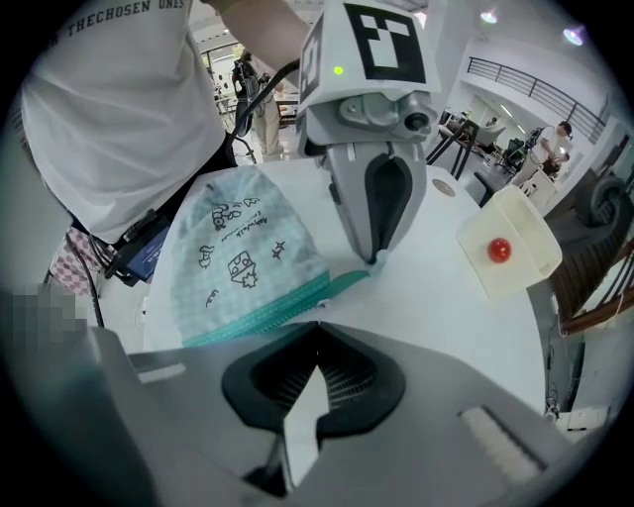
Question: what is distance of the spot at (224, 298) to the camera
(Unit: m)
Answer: Measured from the camera, the spot at (224, 298) is 0.11 meters away.

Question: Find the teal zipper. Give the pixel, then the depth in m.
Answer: (268, 312), 0.11 meters

